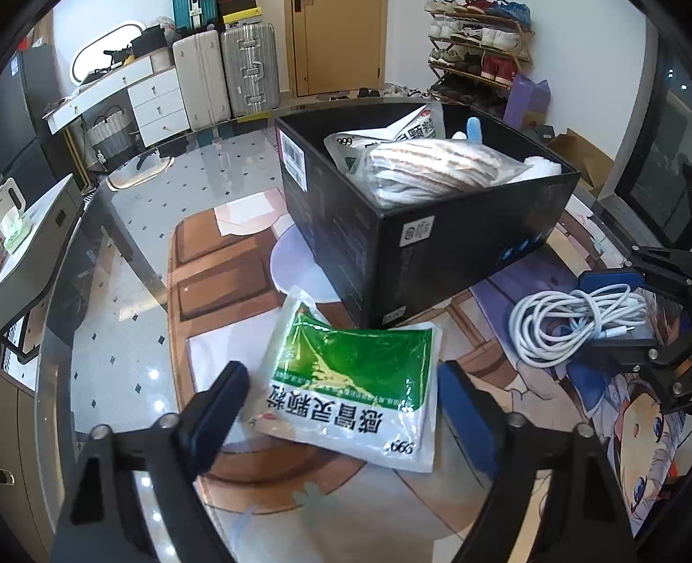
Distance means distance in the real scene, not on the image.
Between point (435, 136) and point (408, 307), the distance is 113 millimetres.
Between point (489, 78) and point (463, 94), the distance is 266 millimetres.
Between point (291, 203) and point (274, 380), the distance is 114 millimetres.
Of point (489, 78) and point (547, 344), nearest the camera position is point (547, 344).
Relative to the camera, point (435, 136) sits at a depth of 152 millimetres.
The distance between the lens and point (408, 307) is 131 millimetres.
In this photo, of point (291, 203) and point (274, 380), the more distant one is point (291, 203).
